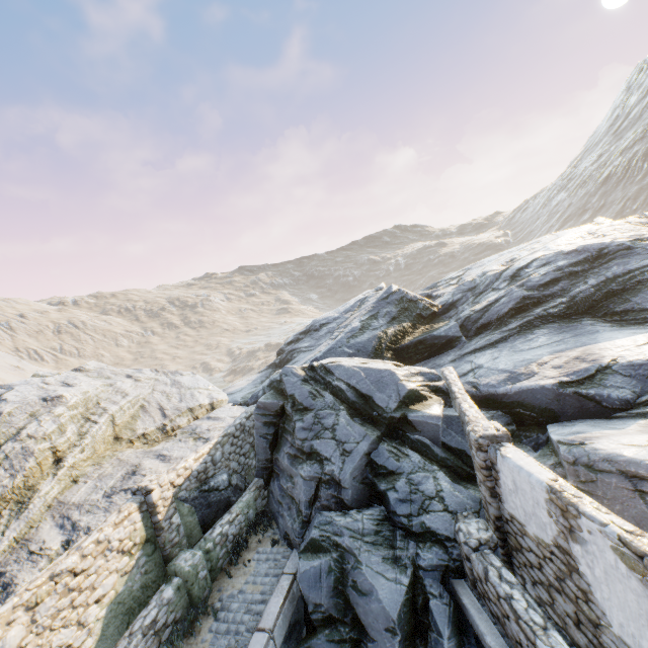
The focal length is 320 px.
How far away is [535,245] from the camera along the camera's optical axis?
62.7 feet

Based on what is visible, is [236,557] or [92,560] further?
[236,557]

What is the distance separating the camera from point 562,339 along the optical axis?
1220 cm

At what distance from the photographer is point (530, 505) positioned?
585 cm

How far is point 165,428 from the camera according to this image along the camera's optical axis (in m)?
15.1

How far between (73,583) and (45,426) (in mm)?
8345

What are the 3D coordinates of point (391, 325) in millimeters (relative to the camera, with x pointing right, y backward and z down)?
(3374, -16234, 76)

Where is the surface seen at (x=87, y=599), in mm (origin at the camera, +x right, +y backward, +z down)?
(-5057, -6930, 5901)

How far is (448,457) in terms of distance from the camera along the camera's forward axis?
9.27 meters

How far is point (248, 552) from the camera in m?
9.84

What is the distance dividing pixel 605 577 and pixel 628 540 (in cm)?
90

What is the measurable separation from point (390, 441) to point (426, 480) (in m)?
1.45

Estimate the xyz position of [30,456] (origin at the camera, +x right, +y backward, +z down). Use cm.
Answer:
(-1023, -1130, 461)

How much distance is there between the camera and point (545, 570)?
5.89 m

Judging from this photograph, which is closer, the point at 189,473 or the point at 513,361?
the point at 189,473

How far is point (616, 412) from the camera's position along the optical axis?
8.70 m

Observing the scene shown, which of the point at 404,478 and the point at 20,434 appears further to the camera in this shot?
the point at 20,434

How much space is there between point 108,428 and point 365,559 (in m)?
12.3

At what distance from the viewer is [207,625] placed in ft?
25.5

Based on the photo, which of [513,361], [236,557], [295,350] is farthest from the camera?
[295,350]

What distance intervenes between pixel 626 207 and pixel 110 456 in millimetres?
96857

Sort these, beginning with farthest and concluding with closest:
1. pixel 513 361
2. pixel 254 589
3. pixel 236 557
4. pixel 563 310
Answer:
pixel 563 310 > pixel 513 361 > pixel 236 557 > pixel 254 589

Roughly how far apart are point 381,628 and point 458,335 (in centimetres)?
1149
